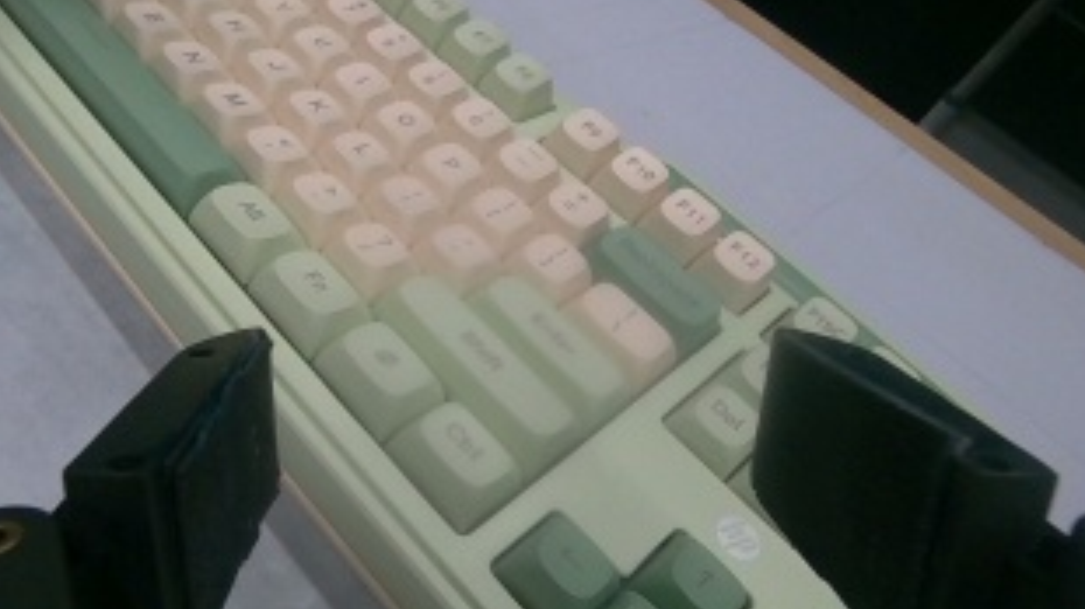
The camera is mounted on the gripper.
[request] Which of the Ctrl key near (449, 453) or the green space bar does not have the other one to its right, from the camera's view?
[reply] The Ctrl key
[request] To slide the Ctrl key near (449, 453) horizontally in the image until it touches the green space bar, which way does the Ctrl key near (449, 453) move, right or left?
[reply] Left
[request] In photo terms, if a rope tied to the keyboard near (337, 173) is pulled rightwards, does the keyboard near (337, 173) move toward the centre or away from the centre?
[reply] Toward the centre
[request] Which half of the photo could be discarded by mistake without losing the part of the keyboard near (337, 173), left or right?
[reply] Right
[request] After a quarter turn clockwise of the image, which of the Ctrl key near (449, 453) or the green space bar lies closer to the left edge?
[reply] The Ctrl key
